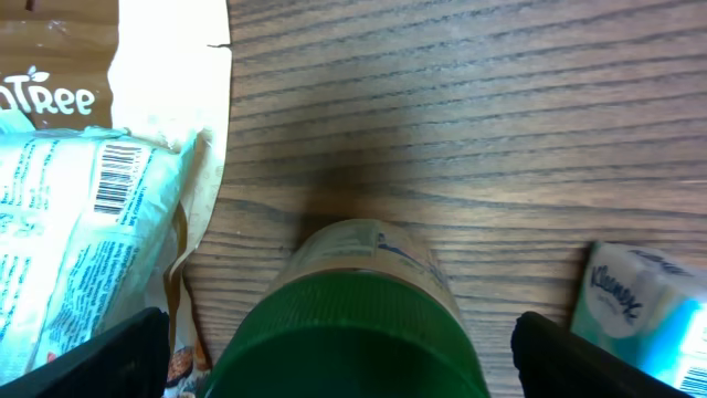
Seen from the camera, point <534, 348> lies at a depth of 3.4 inches.
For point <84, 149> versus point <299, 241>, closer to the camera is point <84, 149>.
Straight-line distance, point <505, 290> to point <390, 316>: 3.9 inches.
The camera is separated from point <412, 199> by 5.7 inches.
